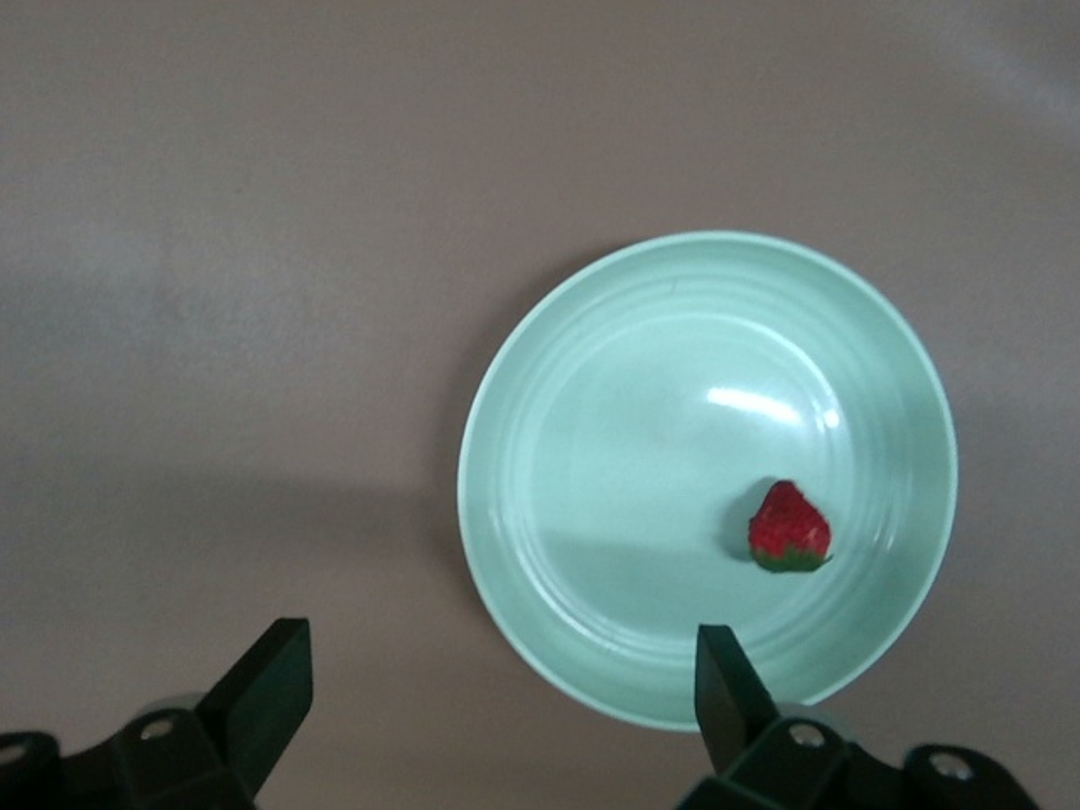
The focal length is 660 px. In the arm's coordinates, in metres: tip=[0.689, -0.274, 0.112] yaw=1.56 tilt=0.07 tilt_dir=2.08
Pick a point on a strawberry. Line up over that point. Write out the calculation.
Strawberry: at (788, 529)
Going straight down, the gripper lands at: (505, 555)
Gap right in the image: about 0.110 m
Gap up in the image: about 0.010 m
Image right, in the arm's axes = (cos(yaw), sin(yaw)) = (cos(1.56), sin(1.56)) = (0.011, 1.000)
Image up, in the arm's axes = (-sin(yaw), cos(yaw)) = (-1.000, 0.011)
Move = gap right * image right + gap up * image up = 0.110 * (0.011, 1.000) + 0.010 * (-1.000, 0.011) = (-0.009, 0.110) m
Goal = tip + move = (0.689, -0.274) + (-0.009, 0.110) = (0.680, -0.164) m
Length of the move = sqrt((-0.009)^2 + 0.110^2) = 0.110 m
Lined up to begin with (within 0.02 m)? 0.110 >= 0.02, so no
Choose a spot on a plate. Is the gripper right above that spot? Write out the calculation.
Plate: at (642, 424)
Going straight down, the gripper lands at: (505, 555)
Gap right in the image: about 0.058 m
Gap up in the image: about 0.051 m
Image right, in the arm's axes = (cos(yaw), sin(yaw)) = (cos(1.56), sin(1.56)) = (0.011, 1.000)
Image up, in the arm's axes = (-sin(yaw), cos(yaw)) = (-1.000, 0.011)
Move = gap right * image right + gap up * image up = 0.058 * (0.011, 1.000) + 0.051 * (-1.000, 0.011) = (-0.050, 0.059) m
Goal = tip + move = (0.689, -0.274) + (-0.050, 0.059) = (0.639, -0.215) m
Length of the move = sqrt((-0.050)^2 + 0.059^2) = 0.077 m
Lined up (within 0.02 m)? 0.077 >= 0.02, so no
